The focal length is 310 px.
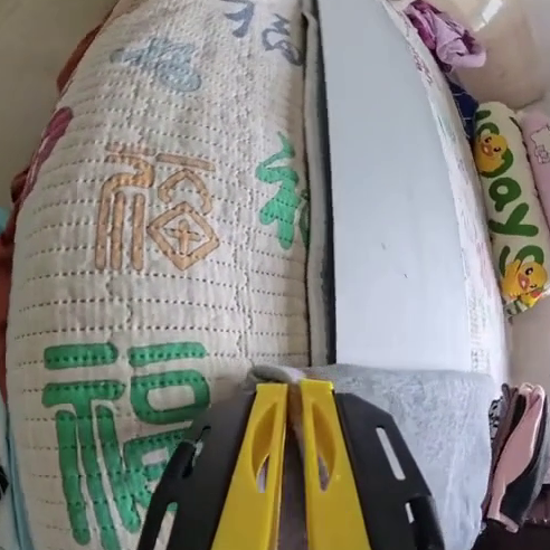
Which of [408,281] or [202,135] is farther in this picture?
[408,281]

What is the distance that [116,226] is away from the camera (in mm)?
159

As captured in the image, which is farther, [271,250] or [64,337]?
[271,250]

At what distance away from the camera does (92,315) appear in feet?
0.454

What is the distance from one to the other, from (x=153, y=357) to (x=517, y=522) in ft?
3.631

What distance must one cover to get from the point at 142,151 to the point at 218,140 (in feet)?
0.179

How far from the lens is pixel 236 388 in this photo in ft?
0.541

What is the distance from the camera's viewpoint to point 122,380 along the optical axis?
134 mm

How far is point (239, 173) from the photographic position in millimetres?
217

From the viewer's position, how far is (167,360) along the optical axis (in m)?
0.149

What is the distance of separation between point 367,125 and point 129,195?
0.922 ft

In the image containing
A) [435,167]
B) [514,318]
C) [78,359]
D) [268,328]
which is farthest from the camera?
[514,318]

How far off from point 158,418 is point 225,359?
0.049m

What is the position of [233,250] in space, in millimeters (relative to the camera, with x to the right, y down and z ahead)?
(-25, -15, 195)

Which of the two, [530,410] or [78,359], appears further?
[530,410]

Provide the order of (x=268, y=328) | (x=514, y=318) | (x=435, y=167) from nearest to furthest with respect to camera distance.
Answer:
(x=268, y=328) → (x=435, y=167) → (x=514, y=318)

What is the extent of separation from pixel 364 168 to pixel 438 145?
490mm

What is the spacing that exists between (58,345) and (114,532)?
94 millimetres

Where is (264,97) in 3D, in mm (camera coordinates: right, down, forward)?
(-11, -159, 266)

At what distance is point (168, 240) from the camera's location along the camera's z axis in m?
0.171

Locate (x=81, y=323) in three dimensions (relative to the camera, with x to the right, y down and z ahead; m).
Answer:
(-0.093, 0.017, 0.135)

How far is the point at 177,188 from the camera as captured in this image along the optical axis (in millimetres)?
186

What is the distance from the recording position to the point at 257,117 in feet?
0.821
